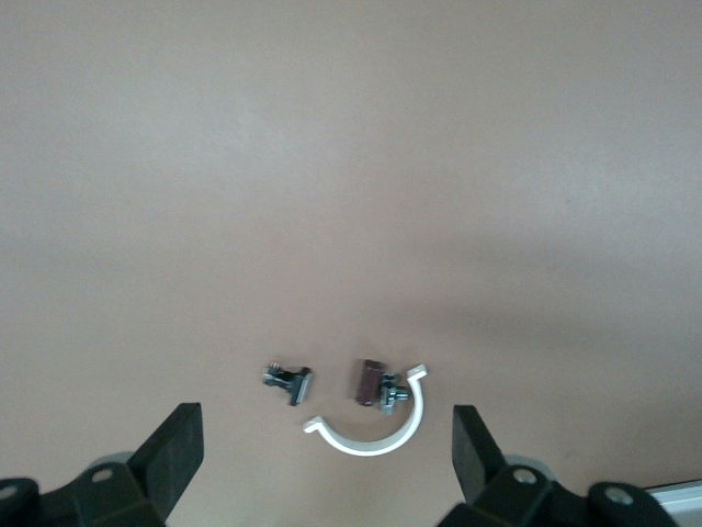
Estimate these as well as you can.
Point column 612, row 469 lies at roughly 650 mm from the camera.
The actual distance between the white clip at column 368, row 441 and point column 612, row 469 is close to 380 mm.
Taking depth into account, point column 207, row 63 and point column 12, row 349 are 515 mm apart.
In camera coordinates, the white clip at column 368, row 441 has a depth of 650 mm.
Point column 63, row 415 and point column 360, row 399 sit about 465 mm from each other.
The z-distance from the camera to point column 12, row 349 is 637 mm.
